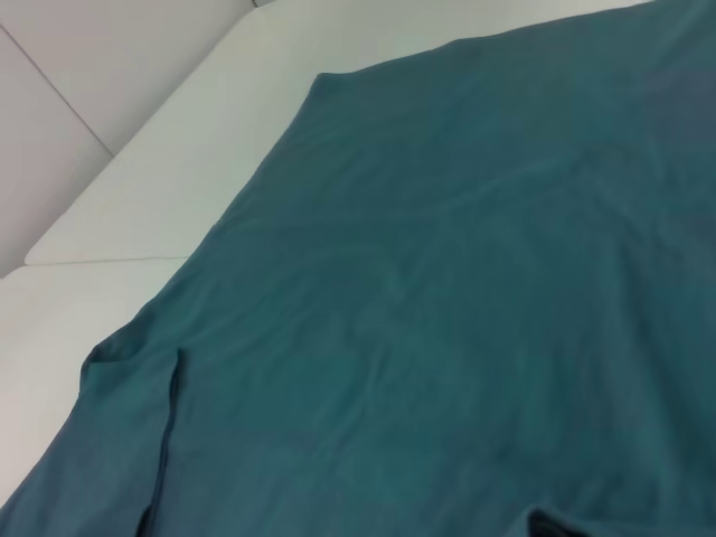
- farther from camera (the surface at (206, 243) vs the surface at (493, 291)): the surface at (206, 243)
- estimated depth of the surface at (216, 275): 58.8 centimetres
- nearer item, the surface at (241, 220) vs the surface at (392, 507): the surface at (392, 507)
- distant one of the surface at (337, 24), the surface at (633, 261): the surface at (337, 24)
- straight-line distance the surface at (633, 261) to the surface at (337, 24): 65.3 centimetres
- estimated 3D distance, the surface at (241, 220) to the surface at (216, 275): 7.4 centimetres
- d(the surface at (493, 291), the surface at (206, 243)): 32.7 centimetres
